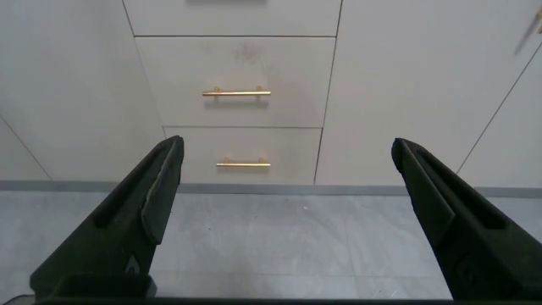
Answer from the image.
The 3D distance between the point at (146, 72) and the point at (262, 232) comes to 57cm.
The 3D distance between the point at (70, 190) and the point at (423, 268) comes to 121cm.
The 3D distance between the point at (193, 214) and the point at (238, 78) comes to 51cm.
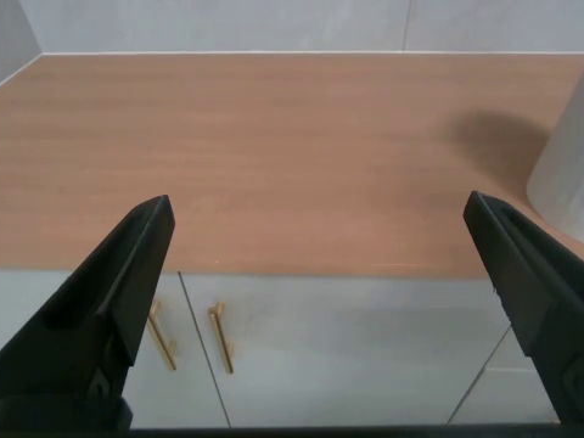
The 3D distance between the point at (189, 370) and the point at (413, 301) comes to 37cm.
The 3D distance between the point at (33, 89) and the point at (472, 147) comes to 76cm.
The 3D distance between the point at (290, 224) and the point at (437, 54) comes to 61cm.
